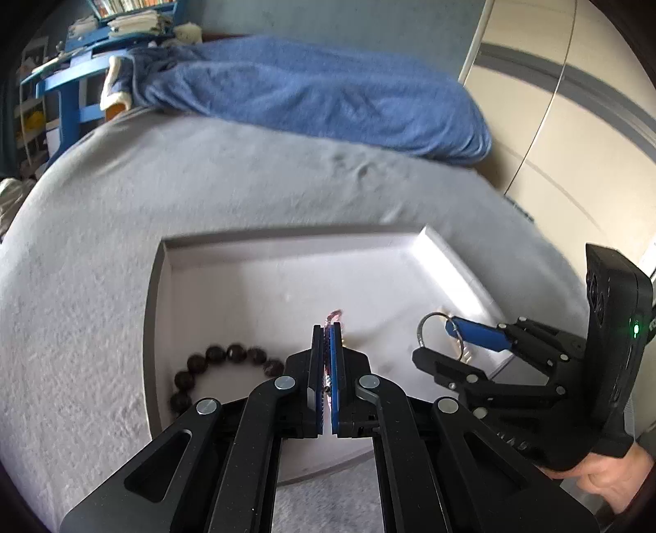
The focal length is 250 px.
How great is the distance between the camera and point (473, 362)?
202 mm

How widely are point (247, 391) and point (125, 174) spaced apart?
374 mm

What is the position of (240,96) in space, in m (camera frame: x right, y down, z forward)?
(-0.253, -0.506, 0.569)

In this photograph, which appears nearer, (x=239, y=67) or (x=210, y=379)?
(x=210, y=379)

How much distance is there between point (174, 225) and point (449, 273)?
314 mm

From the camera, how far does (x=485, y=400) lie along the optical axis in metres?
0.103

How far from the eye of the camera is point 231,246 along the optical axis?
208 mm

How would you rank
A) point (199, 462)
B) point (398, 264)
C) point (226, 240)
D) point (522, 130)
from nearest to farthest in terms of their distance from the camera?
1. point (199, 462)
2. point (226, 240)
3. point (398, 264)
4. point (522, 130)

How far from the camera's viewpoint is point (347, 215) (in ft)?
1.101

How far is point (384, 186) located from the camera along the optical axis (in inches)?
17.57

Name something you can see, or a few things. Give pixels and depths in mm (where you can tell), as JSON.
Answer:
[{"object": "grey bed cover", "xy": [123, 197], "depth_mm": 243}, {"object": "dark beaded bracelet", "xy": [216, 354]}, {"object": "shallow white tray", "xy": [287, 250], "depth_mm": 236}, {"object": "blue blanket", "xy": [308, 94], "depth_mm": 607}]

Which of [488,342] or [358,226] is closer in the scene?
[488,342]

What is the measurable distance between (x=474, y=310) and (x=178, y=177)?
42.2cm

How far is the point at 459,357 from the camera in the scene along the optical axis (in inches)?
7.98

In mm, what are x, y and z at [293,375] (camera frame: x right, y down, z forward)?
(-13, 38, 86)

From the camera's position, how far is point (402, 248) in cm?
29.9

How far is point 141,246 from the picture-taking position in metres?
0.204

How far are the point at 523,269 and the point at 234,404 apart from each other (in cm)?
52.3
